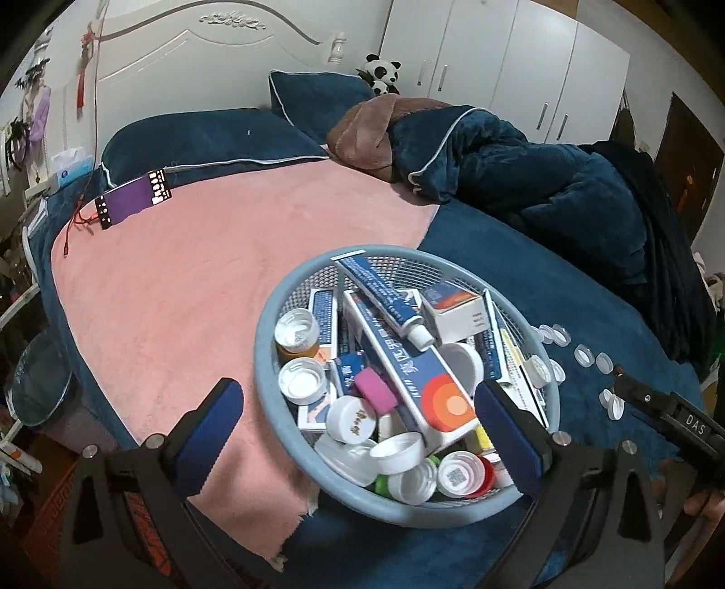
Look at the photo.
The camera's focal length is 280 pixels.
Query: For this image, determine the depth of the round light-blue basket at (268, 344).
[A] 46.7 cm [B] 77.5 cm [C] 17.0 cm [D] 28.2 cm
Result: C
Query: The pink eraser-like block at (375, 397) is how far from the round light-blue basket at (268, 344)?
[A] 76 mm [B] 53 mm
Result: A
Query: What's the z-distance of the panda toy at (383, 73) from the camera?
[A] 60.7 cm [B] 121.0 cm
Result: B
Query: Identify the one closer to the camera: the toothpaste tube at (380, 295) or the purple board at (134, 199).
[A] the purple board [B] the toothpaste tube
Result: B
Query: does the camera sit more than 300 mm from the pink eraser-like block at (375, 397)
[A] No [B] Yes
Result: A
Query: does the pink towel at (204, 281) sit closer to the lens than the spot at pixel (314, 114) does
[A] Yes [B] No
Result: A
